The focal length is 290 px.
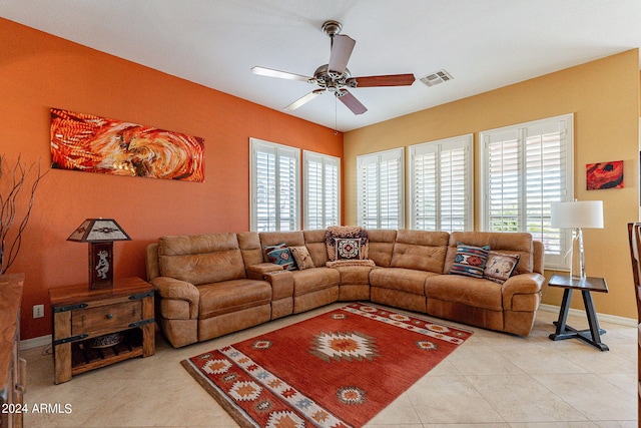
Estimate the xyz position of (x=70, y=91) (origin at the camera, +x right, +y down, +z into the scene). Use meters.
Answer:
(-2.50, -1.22, 2.91)

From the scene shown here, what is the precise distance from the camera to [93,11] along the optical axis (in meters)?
2.49

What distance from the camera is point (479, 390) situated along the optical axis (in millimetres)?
2070

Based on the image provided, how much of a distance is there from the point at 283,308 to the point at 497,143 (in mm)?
3661

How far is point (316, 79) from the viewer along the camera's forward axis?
2.73 metres

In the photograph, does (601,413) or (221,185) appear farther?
(221,185)

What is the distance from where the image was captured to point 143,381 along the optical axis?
2.20m

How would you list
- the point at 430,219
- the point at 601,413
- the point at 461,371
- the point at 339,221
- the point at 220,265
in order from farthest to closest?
1. the point at 339,221
2. the point at 430,219
3. the point at 220,265
4. the point at 461,371
5. the point at 601,413

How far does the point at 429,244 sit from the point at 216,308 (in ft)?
9.84

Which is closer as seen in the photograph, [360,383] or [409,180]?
[360,383]

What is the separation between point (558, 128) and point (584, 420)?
325cm

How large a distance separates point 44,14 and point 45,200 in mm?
1638

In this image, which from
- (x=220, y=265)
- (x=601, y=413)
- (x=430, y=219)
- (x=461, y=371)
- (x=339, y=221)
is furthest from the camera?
(x=339, y=221)

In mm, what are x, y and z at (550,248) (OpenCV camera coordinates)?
(2897, 429, 3668)

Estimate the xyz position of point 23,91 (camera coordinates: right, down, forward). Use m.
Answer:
(-2.72, -1.12, 2.67)

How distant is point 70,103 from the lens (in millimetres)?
2906

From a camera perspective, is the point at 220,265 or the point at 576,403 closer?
the point at 576,403

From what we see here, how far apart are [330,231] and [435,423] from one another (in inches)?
130

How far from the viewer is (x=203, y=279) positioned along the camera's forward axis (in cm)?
332

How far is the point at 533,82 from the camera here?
3.80 metres

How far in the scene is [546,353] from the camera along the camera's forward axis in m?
2.61

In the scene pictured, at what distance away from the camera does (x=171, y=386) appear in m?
2.13

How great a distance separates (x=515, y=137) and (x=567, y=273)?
1.83m
